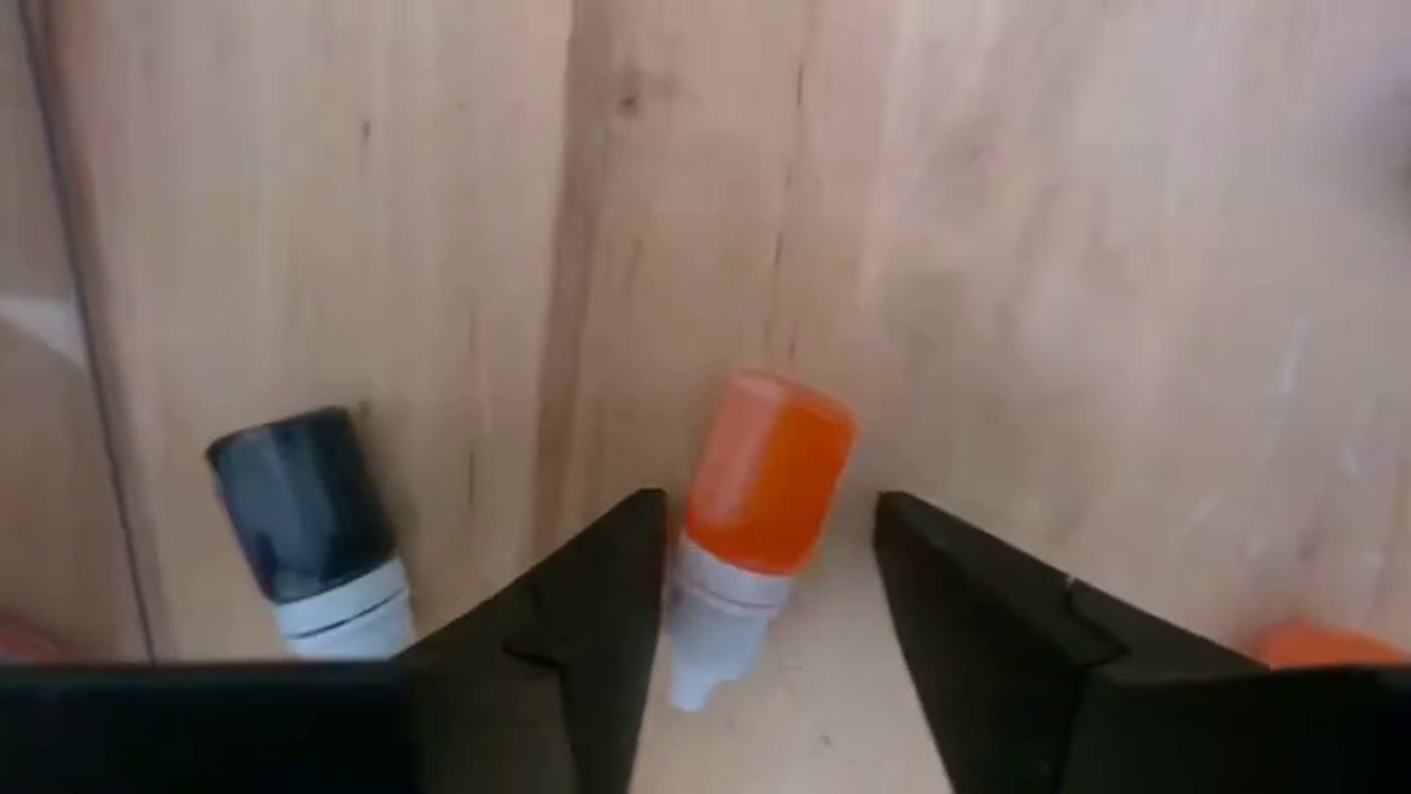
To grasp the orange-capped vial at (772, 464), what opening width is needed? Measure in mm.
17 mm
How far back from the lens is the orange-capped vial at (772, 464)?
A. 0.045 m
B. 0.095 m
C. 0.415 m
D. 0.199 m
B
